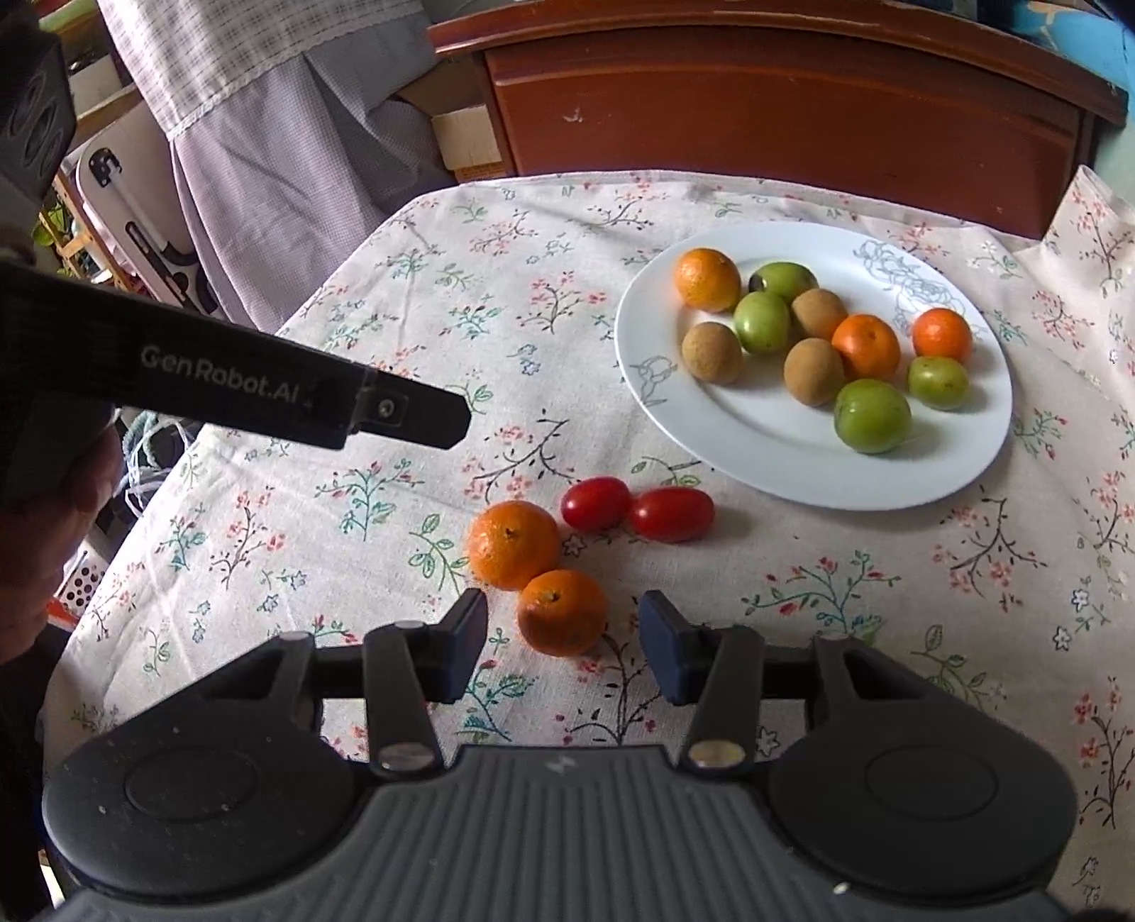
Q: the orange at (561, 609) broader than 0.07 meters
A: No
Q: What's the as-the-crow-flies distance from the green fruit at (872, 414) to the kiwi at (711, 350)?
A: Around 0.074 meters
